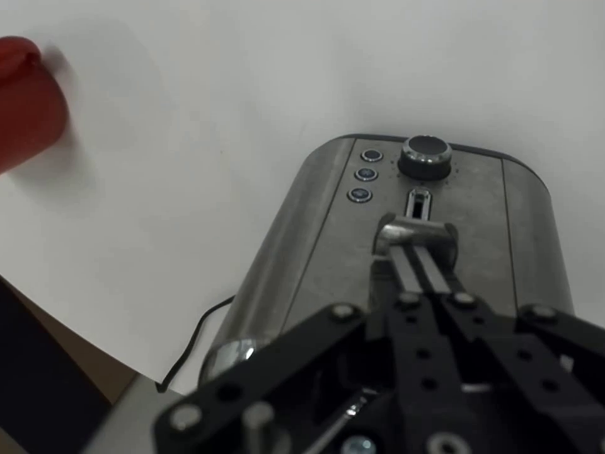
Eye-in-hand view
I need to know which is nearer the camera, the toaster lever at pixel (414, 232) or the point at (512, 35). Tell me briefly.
The toaster lever at pixel (414, 232), it seems.
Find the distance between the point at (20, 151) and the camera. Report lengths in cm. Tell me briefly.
Estimated at 33.5 centimetres.
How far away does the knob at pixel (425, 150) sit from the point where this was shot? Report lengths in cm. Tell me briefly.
Approximately 23.2 centimetres.
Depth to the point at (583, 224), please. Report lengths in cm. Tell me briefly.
It's roughly 27.7 centimetres from the lens.
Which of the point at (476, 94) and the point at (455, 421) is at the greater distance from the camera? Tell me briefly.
That's the point at (476, 94).
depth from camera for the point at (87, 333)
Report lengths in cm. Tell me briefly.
It's roughly 51.4 centimetres from the lens.
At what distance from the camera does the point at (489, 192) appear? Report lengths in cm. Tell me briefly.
Close to 22.5 centimetres.
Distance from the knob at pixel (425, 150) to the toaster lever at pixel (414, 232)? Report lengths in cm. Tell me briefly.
They're about 7.6 centimetres apart.
